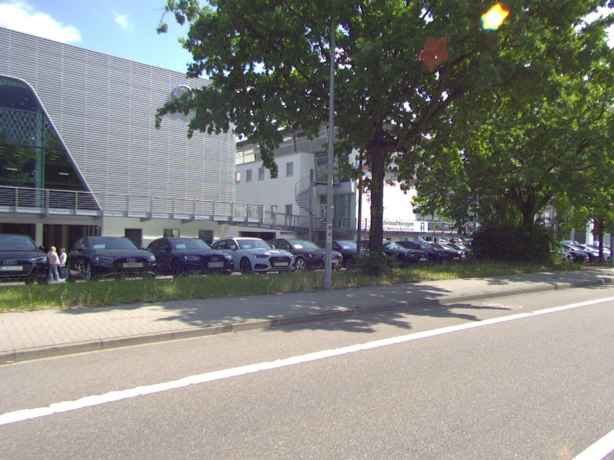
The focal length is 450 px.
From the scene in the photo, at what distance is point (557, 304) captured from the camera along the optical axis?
36.2 feet

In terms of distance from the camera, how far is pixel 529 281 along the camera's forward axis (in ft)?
49.5

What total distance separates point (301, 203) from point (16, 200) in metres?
24.1

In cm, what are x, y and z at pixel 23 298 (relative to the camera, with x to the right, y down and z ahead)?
(-517, 121, 817)

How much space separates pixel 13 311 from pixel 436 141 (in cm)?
1219

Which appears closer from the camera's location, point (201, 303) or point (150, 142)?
point (201, 303)

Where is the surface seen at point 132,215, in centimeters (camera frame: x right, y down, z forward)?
(-1021, -80, 2633)

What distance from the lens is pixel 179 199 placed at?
98.0 ft

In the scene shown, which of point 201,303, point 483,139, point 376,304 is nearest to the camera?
point 201,303

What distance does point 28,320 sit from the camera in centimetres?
692

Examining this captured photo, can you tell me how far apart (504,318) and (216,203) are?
82.4 feet

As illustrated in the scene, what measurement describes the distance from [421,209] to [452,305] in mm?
14728

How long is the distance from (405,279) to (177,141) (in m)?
20.6

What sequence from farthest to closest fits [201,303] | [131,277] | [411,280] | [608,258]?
[608,258] → [411,280] → [131,277] → [201,303]

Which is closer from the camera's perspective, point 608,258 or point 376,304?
point 376,304

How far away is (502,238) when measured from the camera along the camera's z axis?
23.4m

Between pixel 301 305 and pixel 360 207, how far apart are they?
8.85m

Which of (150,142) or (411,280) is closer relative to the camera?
(411,280)

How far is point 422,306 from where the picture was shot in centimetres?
1024

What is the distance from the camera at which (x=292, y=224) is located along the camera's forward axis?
141 feet

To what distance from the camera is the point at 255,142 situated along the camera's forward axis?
53.0 ft

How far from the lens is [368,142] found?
14.5 metres

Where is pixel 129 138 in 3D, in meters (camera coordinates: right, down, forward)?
(-10.90, -5.43, 27.69)
